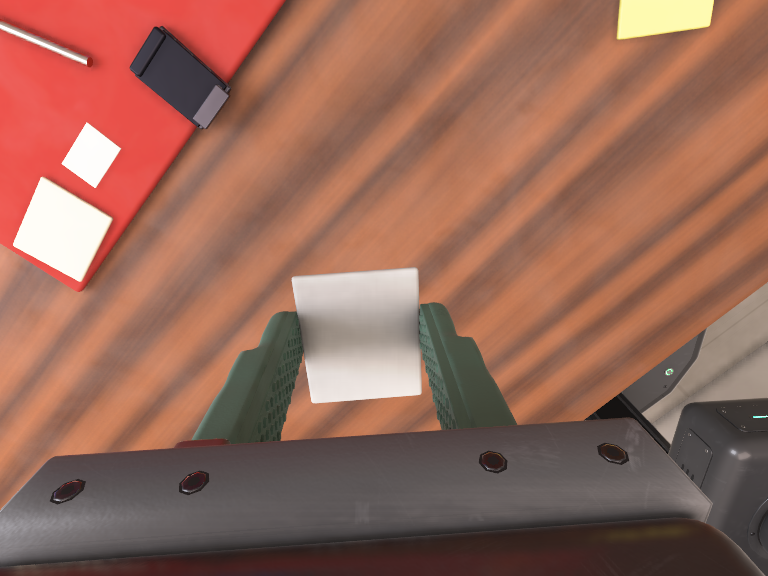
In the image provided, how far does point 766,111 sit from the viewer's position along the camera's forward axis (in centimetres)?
27.8

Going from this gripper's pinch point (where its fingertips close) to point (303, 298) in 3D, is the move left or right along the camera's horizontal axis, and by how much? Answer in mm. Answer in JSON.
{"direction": "left", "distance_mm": 22}

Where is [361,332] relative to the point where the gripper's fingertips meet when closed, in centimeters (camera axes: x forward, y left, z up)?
(-0.2, -0.1, -0.1)

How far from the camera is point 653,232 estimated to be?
0.309m

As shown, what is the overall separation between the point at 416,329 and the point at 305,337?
0.148 ft

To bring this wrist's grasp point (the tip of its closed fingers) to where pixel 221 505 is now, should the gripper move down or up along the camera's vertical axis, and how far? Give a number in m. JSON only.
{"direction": "down", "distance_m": 0.017}

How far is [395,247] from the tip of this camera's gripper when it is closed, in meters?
0.151

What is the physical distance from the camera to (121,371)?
336 mm

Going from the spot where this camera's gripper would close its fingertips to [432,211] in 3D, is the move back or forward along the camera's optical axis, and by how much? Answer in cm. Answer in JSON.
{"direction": "forward", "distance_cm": 13.2}

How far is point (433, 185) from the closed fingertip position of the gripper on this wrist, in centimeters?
16.1

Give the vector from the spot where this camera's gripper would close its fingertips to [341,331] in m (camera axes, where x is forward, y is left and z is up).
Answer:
(-0.003, 0.008, -0.001)

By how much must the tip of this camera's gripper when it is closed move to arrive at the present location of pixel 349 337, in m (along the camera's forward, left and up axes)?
(-0.002, 0.004, -0.003)

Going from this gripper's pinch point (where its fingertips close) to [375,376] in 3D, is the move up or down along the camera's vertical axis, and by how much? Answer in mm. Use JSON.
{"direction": "down", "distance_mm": 21}

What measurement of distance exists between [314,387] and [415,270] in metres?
0.067

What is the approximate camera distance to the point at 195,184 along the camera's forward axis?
28.0 centimetres

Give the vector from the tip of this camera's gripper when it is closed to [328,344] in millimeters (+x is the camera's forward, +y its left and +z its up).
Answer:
(-1, 13, -6)

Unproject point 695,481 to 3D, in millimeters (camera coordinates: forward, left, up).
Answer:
(479, -379, -235)

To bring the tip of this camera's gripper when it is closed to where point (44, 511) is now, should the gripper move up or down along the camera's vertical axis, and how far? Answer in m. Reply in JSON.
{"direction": "down", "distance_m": 0.018}

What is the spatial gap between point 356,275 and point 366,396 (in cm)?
5.7

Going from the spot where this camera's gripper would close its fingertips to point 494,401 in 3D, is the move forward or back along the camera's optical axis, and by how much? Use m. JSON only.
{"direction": "back", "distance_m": 0.062}
